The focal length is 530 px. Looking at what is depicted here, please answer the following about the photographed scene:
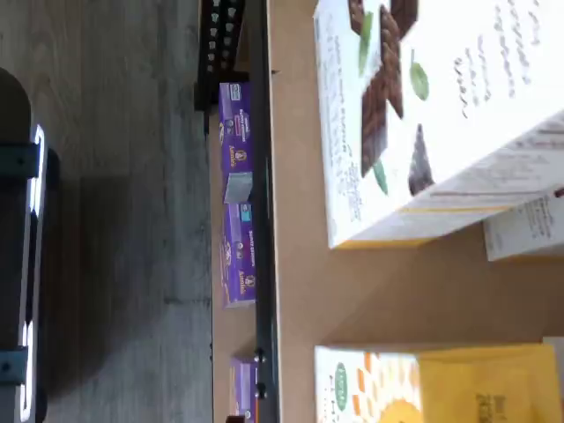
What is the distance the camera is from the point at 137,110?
3.439 ft

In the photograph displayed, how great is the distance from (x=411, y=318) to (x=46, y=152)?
64.1 centimetres

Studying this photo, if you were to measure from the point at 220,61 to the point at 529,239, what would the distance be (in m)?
0.70

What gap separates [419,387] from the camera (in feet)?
0.49

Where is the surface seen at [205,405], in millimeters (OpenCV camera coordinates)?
(-150, 329, 953)

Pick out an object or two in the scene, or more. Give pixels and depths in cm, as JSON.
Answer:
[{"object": "taller box", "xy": [423, 115], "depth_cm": 17.1}, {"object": "tan board", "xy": [291, 263], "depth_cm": 28.6}]

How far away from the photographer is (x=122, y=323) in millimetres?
956

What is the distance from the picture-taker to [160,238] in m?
1.00

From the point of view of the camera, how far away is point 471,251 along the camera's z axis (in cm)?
30.7

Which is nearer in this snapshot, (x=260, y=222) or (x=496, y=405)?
(x=496, y=405)

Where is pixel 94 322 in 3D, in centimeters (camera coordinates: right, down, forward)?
(-34.6, 18.0, 94.8)

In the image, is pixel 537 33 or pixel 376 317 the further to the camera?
pixel 376 317

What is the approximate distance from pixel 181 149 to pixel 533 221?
86.1 centimetres

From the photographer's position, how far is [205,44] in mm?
832

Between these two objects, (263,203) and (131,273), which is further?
(131,273)

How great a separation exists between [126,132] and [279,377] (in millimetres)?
859

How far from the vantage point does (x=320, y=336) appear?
0.28 meters

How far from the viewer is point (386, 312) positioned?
289 mm
